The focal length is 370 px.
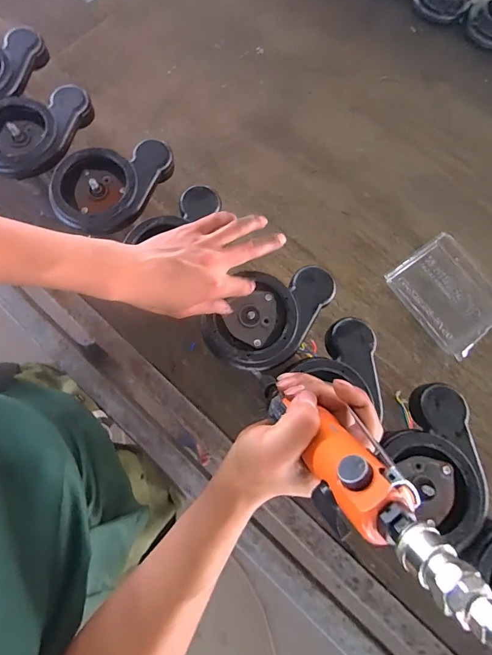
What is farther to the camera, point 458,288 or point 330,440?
point 458,288

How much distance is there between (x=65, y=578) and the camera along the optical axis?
34.5 centimetres

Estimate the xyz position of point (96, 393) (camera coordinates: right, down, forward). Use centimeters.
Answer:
(-23.6, 10.0, 59.2)

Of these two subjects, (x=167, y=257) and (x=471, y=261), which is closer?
(x=167, y=257)

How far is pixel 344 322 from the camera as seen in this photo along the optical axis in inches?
17.87

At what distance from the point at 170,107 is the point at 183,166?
0.135 m

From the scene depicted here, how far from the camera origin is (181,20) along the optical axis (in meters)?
0.729

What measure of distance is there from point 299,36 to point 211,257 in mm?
701

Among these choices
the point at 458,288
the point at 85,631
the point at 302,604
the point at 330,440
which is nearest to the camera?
the point at 330,440

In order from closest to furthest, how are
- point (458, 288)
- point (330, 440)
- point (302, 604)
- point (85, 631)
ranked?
point (330, 440), point (85, 631), point (302, 604), point (458, 288)

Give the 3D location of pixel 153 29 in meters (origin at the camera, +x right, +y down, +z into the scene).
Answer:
(-0.204, -0.662, 0.718)

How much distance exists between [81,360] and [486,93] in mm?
987

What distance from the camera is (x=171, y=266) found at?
0.342 meters

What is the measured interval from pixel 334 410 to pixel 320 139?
0.595 m

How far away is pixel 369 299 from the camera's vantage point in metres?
0.657

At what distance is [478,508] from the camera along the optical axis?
1.399ft

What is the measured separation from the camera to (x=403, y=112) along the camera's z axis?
72.3cm

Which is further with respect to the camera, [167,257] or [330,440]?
[167,257]

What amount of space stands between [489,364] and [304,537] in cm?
40.7

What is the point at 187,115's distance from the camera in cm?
67.9

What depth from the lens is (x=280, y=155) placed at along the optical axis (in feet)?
2.237

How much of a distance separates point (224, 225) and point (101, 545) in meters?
0.366

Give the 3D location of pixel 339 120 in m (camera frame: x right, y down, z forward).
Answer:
(0.190, -0.424, 0.705)
